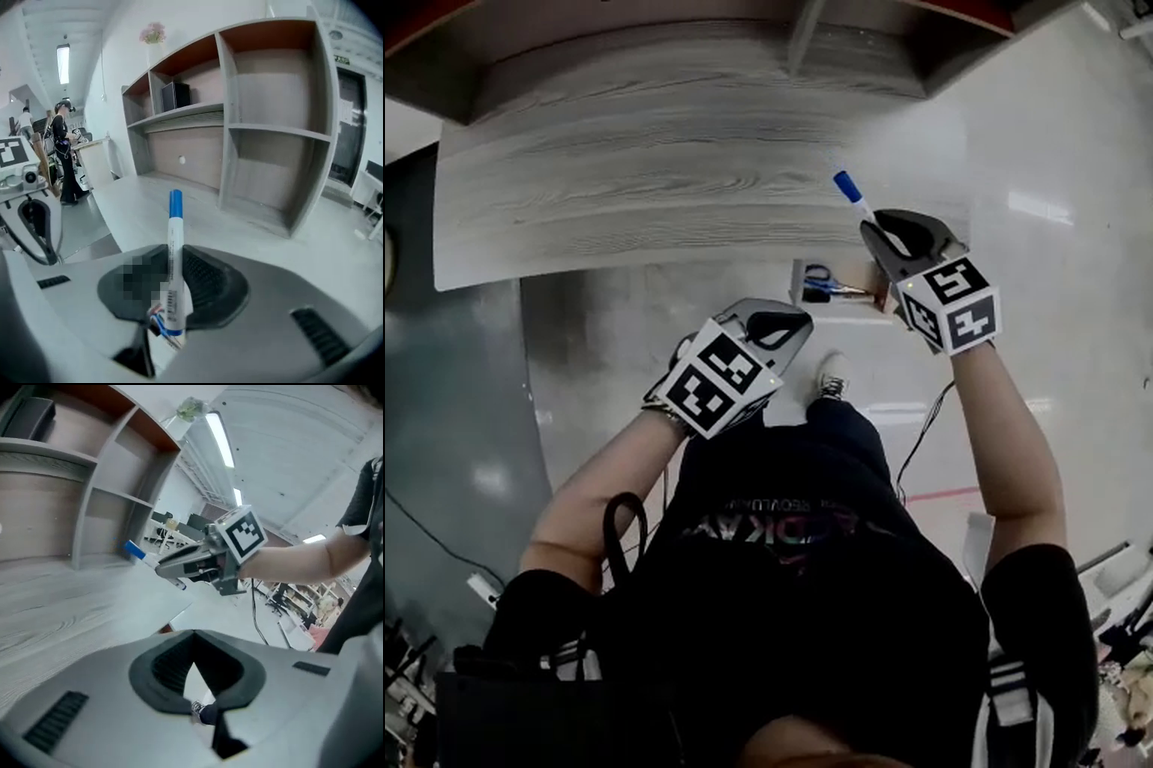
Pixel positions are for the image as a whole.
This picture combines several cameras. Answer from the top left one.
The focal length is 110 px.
What depth would a depth sensor at the camera report for the black box seen at 177,96 (centimeters)? -> roughly 31.5cm
Depth to the spot at 116,223, please. [centimeters] -> roughly 30.1cm
Tell me the distance from the camera to the spot at 265,231. [centimeters] -> roughly 27.4cm
How far back from the lens is the spot at 92,174 (centimeters)? -> roughly 95.6cm
Let me know the depth of the spot at 170,181. [centimeters] -> roughly 55.4cm
Which is further into the scene, the spot at 78,122 or the spot at 219,145? -> the spot at 78,122
Tell me the distance from the viewpoint to the spot at 183,117. [centimeters] -> roughly 39.8cm
